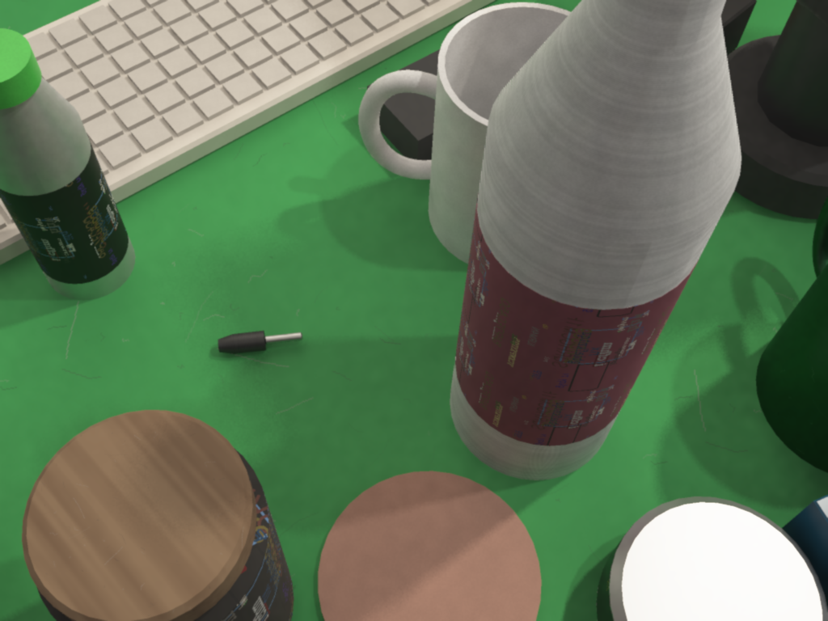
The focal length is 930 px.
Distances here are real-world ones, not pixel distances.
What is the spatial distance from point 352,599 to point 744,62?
350 mm

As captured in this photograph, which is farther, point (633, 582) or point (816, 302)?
point (816, 302)

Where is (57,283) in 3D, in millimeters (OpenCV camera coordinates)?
(-173, -13, 452)

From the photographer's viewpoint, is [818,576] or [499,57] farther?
[499,57]

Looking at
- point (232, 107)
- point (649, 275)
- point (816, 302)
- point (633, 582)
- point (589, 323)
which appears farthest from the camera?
point (232, 107)

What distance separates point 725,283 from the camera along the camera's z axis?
477mm

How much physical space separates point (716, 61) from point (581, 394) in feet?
0.469

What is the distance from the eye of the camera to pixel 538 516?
411mm

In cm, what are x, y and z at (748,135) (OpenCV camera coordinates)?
(17.3, -9.1, 48.2)

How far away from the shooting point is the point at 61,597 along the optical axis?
0.268m

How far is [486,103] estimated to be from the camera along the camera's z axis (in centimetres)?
47.8

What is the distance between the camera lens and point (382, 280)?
1.549 feet

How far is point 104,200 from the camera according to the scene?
42.3cm

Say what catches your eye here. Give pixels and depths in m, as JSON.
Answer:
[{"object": "plug", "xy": [253, 341], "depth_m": 0.442}]

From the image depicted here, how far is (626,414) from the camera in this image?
43.8 cm

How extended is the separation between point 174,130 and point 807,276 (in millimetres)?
341

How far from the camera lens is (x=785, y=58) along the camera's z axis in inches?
18.21

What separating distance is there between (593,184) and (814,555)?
0.216 meters
